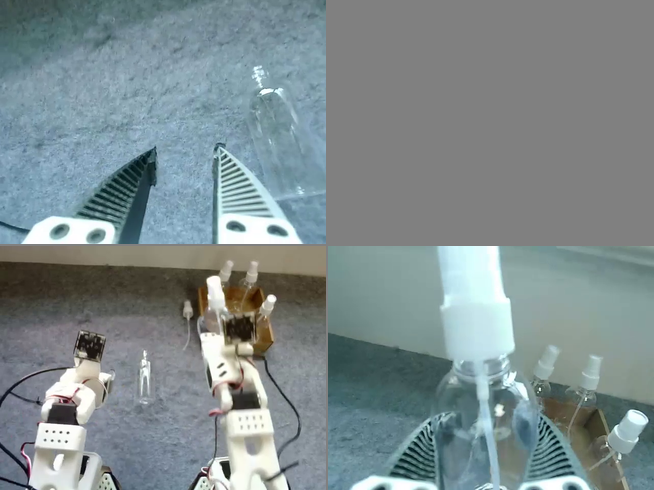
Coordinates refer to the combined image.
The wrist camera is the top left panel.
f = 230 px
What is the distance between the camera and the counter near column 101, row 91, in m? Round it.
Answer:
About 0.25 meters.
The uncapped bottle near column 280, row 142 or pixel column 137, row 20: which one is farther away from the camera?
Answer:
Pixel column 137, row 20.
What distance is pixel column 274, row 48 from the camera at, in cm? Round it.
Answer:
About 23 centimeters.
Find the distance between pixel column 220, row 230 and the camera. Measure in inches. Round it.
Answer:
About 3 inches.
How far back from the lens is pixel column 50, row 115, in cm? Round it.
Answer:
About 25 centimeters.
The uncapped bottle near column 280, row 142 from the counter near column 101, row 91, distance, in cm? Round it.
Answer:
About 18 centimeters.
